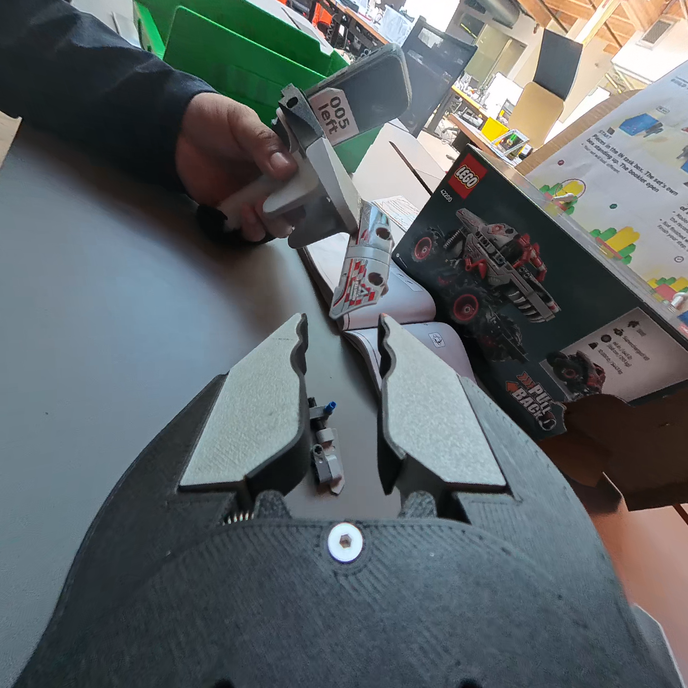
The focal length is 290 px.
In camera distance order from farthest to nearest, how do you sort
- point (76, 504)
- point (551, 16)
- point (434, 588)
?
1. point (551, 16)
2. point (76, 504)
3. point (434, 588)

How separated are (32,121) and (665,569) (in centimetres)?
66.7

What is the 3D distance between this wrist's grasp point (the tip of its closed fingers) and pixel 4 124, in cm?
186.1

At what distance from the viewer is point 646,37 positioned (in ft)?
15.035

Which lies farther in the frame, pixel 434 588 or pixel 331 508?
pixel 331 508

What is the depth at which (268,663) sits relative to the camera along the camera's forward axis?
38 millimetres

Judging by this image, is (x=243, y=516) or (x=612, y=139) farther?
(x=612, y=139)

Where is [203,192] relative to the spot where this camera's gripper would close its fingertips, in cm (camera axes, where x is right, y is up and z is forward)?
(-11.9, 11.5, 9.4)

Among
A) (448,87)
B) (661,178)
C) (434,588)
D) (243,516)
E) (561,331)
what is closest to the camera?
(434,588)

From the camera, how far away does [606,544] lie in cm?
24.8

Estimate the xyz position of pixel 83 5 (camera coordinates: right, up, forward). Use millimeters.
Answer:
(-366, 477, 406)

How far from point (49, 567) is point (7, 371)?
0.094 m

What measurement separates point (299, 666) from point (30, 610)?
0.139m

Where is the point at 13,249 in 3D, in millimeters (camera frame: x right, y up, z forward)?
(-201, 58, 176)

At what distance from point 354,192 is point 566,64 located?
6.986 ft

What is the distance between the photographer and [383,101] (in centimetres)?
23.8

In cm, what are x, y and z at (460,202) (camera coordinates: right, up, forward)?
(11.7, 14.1, 28.9)

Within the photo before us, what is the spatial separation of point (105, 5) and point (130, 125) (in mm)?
449

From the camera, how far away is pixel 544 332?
0.823 ft

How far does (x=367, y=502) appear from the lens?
0.181 meters

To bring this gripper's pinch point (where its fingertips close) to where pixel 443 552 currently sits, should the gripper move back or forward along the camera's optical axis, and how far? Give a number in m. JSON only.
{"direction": "back", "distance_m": 0.104}

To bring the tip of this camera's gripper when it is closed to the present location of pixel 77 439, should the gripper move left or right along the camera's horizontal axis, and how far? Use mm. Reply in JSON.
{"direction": "left", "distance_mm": 127}

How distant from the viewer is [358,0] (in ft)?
11.637

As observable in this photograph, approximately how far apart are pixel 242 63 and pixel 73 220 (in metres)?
0.247

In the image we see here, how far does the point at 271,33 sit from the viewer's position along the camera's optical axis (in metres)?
0.443

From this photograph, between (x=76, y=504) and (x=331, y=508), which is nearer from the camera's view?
(x=76, y=504)

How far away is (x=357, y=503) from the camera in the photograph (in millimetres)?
178
